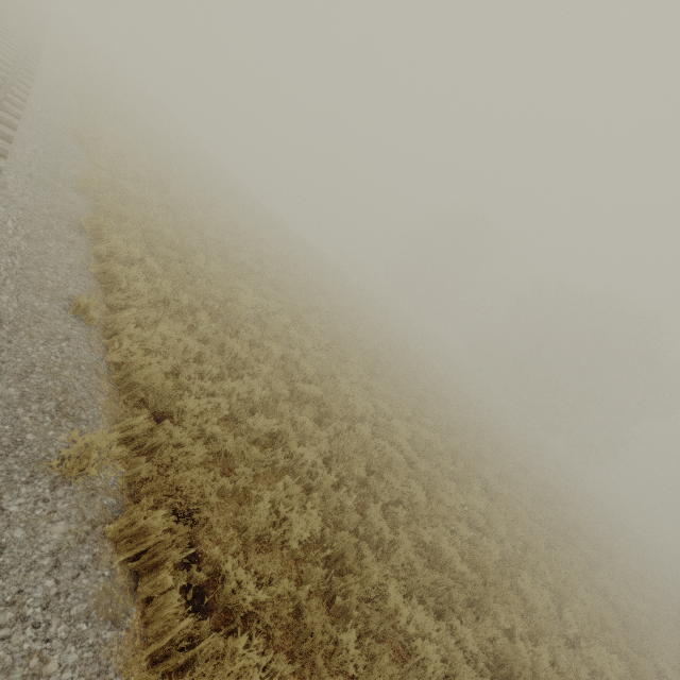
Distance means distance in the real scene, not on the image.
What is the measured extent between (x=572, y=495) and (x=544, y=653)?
19171 millimetres

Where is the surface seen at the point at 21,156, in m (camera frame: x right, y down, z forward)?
(-7.07, -4.07, 7.56)

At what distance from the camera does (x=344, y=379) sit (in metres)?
11.2

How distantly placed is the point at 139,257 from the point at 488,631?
1029 cm

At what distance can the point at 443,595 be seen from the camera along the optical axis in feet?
20.3

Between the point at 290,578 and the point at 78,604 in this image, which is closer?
the point at 78,604

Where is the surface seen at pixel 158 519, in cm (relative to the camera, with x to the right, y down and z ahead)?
(-193, 190, 362)

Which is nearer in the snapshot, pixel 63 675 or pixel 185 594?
pixel 63 675

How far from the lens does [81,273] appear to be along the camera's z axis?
6059mm

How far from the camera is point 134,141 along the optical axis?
665 inches

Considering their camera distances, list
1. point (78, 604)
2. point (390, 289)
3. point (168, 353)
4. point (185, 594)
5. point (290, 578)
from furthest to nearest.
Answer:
1. point (390, 289)
2. point (168, 353)
3. point (290, 578)
4. point (185, 594)
5. point (78, 604)

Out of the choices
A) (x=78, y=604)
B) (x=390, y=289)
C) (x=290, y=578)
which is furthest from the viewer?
(x=390, y=289)

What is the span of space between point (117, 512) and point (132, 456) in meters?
0.83

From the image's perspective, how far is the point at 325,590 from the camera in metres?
4.87

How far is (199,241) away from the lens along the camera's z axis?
483 inches

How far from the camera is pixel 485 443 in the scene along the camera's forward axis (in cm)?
1828

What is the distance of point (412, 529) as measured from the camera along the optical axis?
21.9 feet

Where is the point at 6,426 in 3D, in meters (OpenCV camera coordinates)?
(-3.31, 0.86, 3.38)

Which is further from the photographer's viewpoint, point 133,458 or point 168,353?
point 168,353

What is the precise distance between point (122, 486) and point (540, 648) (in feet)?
28.8

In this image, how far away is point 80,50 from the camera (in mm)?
29000

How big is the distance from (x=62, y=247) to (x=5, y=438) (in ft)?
14.4
